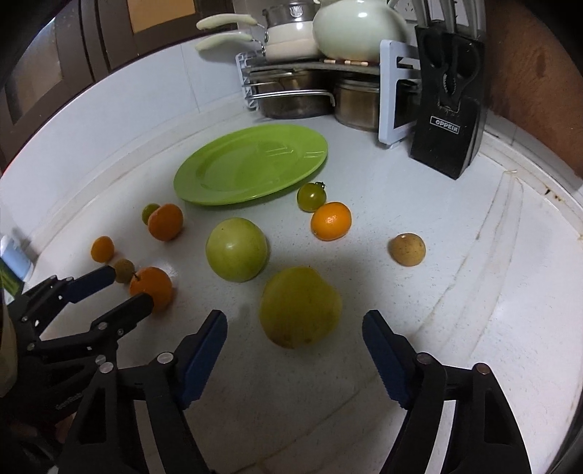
How broad is the orange seen at [332, 219]?

Just about 3.5 centimeters.

What depth would a depth sensor at the camera report for the big yellow-green fruit seen at [300, 308]?

About 11.3 centimeters from the camera.

Do you know how wide the big yellow-green fruit seen at [300, 308] is?

Probably around 4.5 centimeters.

Please tell me the depth of the orange seen at [332, 219] as seen from the camera.

About 17.7 centimeters.

The green plate seen at [255, 162] — depth?

It's roughly 29.5 centimeters from the lens.

